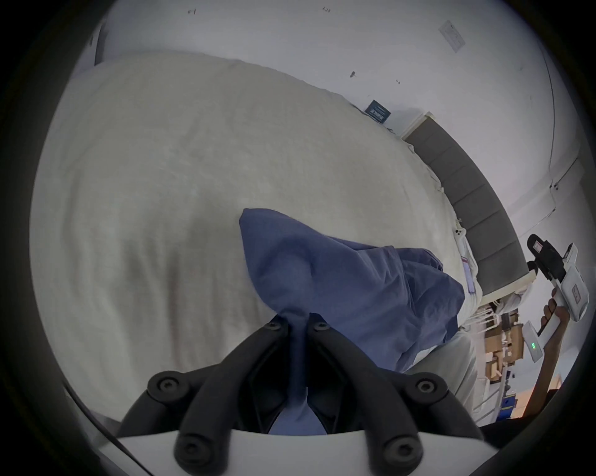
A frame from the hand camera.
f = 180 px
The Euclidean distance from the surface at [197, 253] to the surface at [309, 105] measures 51.7 cm.
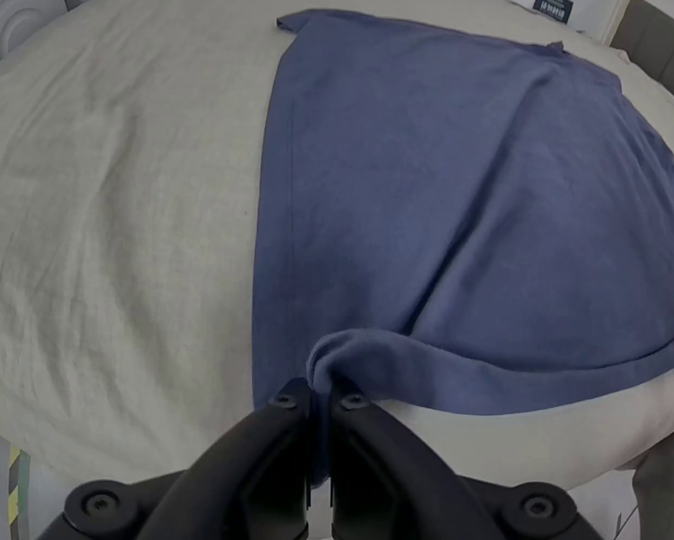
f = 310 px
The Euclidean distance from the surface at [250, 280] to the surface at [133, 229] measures 8.2 cm.
